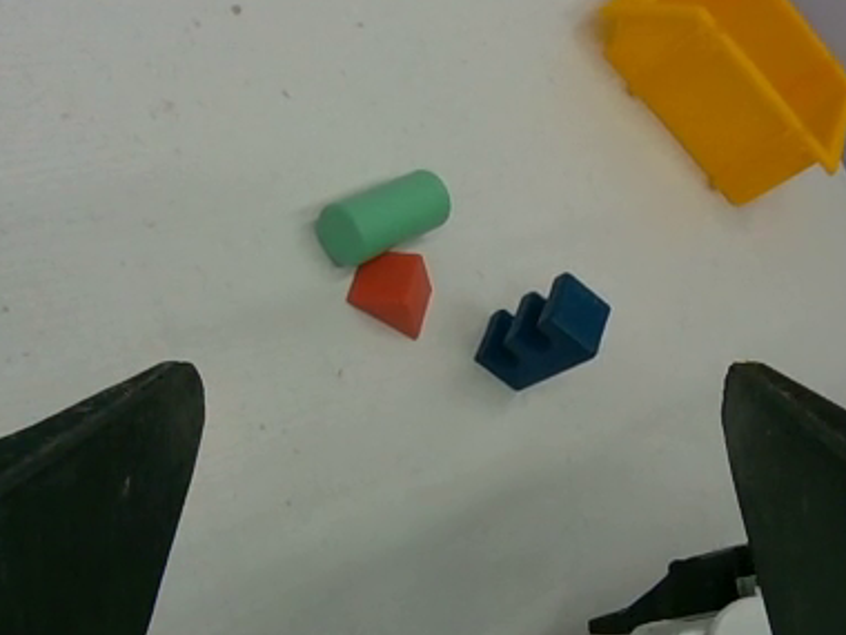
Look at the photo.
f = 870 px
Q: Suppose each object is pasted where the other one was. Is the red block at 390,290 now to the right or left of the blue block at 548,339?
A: right
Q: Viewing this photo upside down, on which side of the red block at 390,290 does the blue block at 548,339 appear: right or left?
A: left
